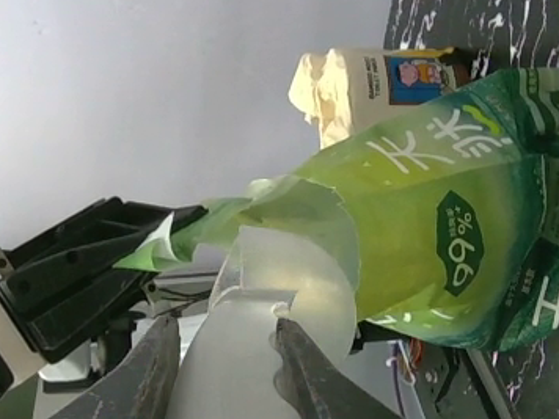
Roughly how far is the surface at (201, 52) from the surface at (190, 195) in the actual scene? about 22.6 cm
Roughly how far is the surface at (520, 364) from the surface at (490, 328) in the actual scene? about 18.9 cm
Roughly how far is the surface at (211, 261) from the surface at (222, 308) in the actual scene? about 86.2 cm
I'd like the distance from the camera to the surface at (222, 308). about 15.3 cm
